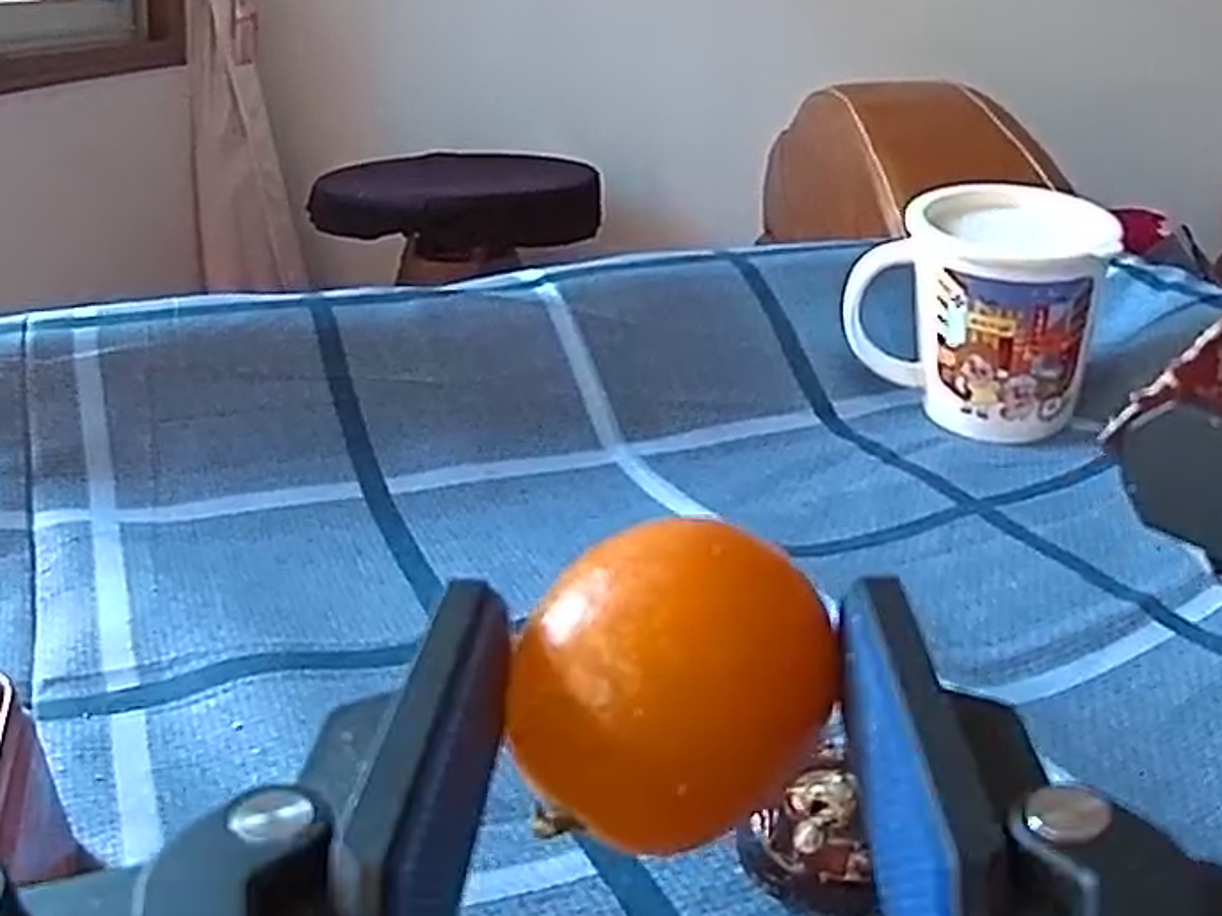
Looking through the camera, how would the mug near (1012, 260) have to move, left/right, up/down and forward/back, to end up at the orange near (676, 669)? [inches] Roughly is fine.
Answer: left by 6 inches, down by 3 inches, back by 13 inches
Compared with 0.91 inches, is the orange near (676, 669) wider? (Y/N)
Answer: Y
